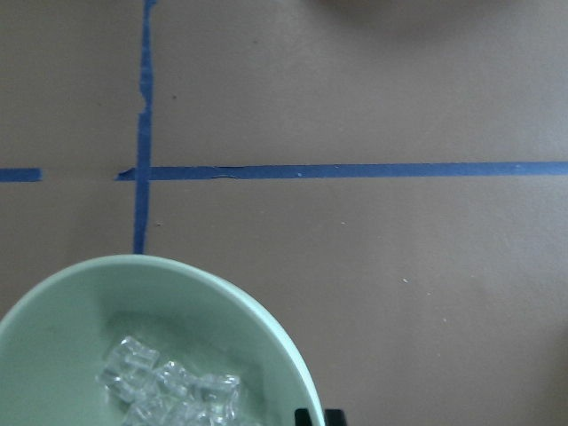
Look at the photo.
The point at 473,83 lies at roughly 31.5 cm from the camera.
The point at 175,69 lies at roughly 30.5 cm from the camera.
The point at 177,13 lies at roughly 31.0 cm from the camera.
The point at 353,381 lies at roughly 28.3 cm from the camera.
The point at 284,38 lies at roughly 31.2 cm from the camera.
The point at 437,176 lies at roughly 30.5 cm from the camera.
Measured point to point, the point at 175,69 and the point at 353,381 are 25.8 cm apart.
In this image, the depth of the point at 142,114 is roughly 30.0 cm.
